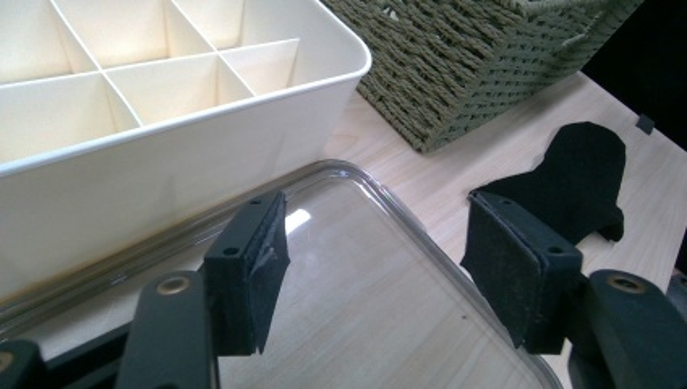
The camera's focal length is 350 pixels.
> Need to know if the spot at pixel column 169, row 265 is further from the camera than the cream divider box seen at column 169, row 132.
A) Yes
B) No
A
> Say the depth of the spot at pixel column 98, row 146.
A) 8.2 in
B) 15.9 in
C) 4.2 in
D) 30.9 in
C
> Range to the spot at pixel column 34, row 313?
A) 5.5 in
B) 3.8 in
A
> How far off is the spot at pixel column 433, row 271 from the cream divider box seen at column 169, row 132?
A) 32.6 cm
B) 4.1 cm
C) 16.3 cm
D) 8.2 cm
C
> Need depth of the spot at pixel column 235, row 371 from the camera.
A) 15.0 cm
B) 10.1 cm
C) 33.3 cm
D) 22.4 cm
A
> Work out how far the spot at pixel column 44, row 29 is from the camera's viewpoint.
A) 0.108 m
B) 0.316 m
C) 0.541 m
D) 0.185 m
D
